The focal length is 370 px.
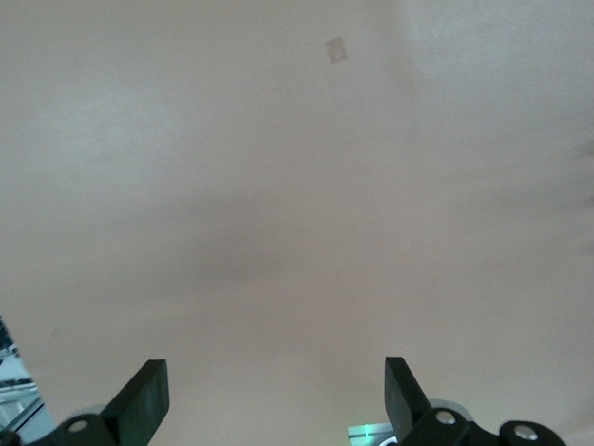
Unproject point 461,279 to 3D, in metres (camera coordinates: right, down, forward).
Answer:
(0.260, 0.089, 0.576)

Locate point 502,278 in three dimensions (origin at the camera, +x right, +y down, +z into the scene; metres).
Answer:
(0.323, 0.087, 0.570)

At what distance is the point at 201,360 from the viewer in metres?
0.658

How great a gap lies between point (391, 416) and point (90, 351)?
0.693m

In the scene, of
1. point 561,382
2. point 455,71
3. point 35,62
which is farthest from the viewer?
point 561,382

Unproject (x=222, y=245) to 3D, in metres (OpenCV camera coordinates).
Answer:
(-0.119, 0.037, 0.593)

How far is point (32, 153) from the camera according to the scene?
57.5cm

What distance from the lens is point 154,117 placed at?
54.5cm

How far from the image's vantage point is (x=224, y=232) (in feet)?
1.924

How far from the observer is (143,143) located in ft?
1.826

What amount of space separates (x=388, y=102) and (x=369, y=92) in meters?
0.030

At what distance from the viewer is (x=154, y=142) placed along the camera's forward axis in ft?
1.821

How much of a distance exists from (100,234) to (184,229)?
0.144m

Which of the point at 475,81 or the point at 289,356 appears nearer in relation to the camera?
the point at 475,81

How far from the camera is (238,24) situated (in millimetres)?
501

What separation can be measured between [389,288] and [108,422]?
52.3 cm

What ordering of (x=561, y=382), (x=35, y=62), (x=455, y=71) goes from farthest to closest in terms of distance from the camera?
(x=561, y=382), (x=35, y=62), (x=455, y=71)

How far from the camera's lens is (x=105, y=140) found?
560mm

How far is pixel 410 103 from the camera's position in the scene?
511 millimetres

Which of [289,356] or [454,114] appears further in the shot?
[289,356]

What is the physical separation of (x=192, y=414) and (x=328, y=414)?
25.7cm

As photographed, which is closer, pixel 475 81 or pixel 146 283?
pixel 475 81

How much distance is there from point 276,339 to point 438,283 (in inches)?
11.28
